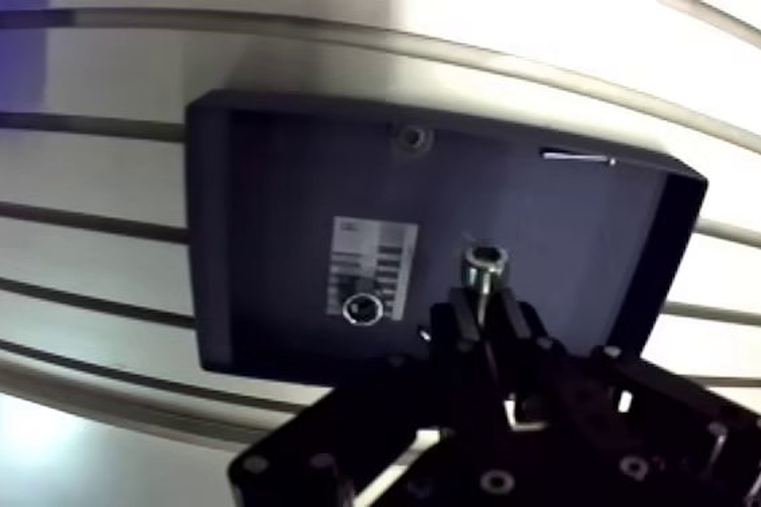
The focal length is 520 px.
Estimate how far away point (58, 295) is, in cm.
24.9
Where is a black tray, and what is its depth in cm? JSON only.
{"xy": [279, 202], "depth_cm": 21.7}
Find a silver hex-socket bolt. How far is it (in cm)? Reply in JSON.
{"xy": [483, 266], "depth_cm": 15.9}
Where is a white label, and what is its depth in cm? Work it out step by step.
Pixel: (371, 263)
Endpoints: (330, 264), (409, 273)
Size in the image = sqrt((409 - 330)^2 + (273 - 264)^2) = 80 px
Actual size ≈ 3.6 cm
Depth = focal length * actual size / size in the image = 520 * 3.6 / 80 = 23.4 cm
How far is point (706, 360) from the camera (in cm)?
27.3
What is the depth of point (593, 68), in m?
0.19
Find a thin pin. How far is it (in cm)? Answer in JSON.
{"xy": [557, 155], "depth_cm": 20.5}
